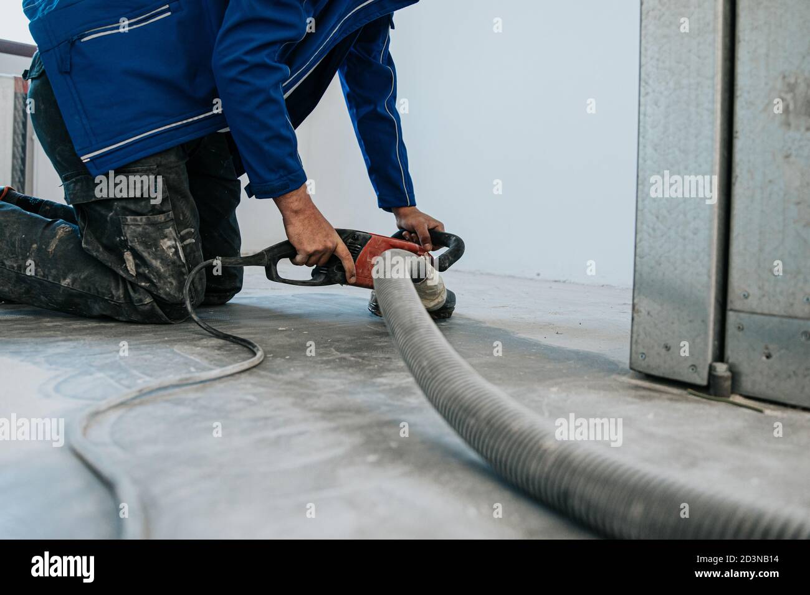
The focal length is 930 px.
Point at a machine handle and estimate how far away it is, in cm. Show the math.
Pixel: (442, 243)
Opposite edges: (400, 229), (462, 255)
Size in the image = √((462 - 400)² + (255 - 229)²) = 67 px
Real size ≈ 14.0 cm
Distance = focal length · real size / size in the image = 930 · 14.0 / 67 = 194.3 cm
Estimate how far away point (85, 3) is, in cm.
169.2
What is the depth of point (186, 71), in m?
1.727
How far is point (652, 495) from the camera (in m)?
1.015
